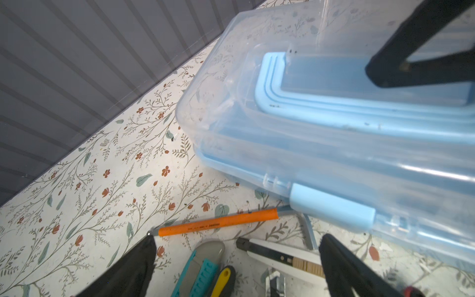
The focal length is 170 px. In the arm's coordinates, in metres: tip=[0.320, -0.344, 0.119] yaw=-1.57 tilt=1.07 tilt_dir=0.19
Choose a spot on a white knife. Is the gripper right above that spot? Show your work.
White knife: at (277, 254)
Where the gripper would land: (266, 253)
Error right in the picture ~ 0.011 m
Error up in the picture ~ -0.002 m
Picture right, in the arm's axes = (cos(yaw), sin(yaw)) = (cos(-1.57), sin(-1.57)) = (0.001, -1.000)
Picture up, in the arm's axes = (-sin(yaw), cos(yaw)) = (1.000, 0.001)
Move = error right * picture right + error up * picture up = 0.011 * (0.001, -1.000) + (-0.002) * (1.000, 0.001) = (-0.002, -0.011) m
Goal = tip + move = (0.320, -0.344) + (-0.002, -0.011) = (0.318, -0.355) m
Length of the move = sqrt((-0.002)**2 + (-0.011)**2) = 0.011 m
Lined up (within 0.02 m)? 0.011 < 0.02, so yes
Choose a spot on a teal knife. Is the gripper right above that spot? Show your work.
Teal knife: at (203, 270)
Where the gripper would land: (266, 253)
Error right in the picture ~ -0.068 m
Error up in the picture ~ -0.014 m
Picture right, in the arm's axes = (cos(yaw), sin(yaw)) = (cos(-1.57), sin(-1.57)) = (0.001, -1.000)
Picture up, in the arm's axes = (-sin(yaw), cos(yaw)) = (1.000, 0.001)
Move = error right * picture right + error up * picture up = -0.068 * (0.001, -1.000) + (-0.014) * (1.000, 0.001) = (-0.014, 0.068) m
Goal = tip + move = (0.320, -0.344) + (-0.014, 0.068) = (0.306, -0.276) m
Length of the move = sqrt((-0.014)**2 + 0.068**2) = 0.069 m
Lined up (within 0.02 m)? 0.069 >= 0.02, so no
